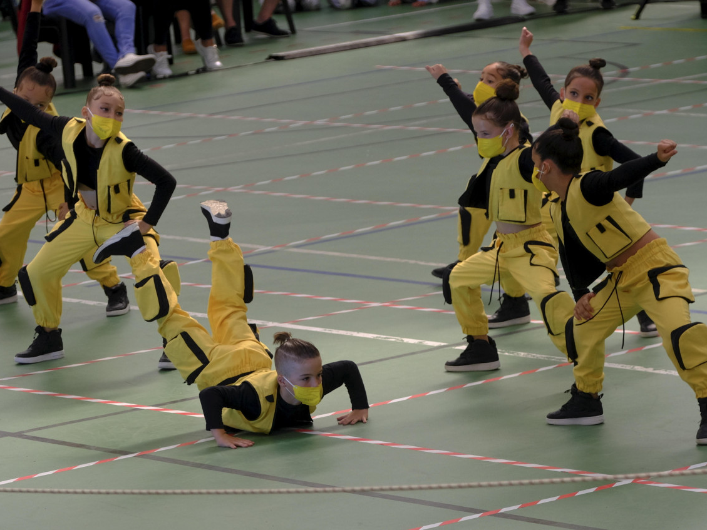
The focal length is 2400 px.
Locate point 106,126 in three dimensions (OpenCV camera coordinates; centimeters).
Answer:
(-156, -87, 1511)

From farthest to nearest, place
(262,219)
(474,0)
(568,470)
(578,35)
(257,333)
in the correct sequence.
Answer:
1. (474,0)
2. (578,35)
3. (262,219)
4. (257,333)
5. (568,470)

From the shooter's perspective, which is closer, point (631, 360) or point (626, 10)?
point (631, 360)

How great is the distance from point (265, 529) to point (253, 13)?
39193mm

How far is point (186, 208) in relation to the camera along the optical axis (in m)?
24.5

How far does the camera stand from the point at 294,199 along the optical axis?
80.6 feet

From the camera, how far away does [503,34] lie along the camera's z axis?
42256 mm

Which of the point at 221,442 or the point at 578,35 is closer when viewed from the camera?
the point at 221,442

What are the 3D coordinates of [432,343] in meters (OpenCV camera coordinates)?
(0.52, 0.51, 15.74)

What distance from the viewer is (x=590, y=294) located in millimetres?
12221

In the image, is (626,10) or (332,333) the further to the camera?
(626,10)

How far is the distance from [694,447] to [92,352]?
235 inches

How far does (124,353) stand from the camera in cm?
1617

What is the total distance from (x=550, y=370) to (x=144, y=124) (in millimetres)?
19107

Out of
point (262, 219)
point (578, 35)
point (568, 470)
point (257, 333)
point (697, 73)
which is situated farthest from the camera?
point (578, 35)

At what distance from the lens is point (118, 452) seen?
40.5ft

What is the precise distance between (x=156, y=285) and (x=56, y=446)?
1669 mm

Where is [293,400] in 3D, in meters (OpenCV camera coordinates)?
(-0.31, 0.70, 12.41)

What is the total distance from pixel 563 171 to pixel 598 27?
102 feet

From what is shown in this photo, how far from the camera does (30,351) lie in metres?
16.0

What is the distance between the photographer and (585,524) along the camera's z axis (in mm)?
9729

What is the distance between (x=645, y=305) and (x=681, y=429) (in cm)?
68

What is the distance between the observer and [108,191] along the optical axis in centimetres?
1558
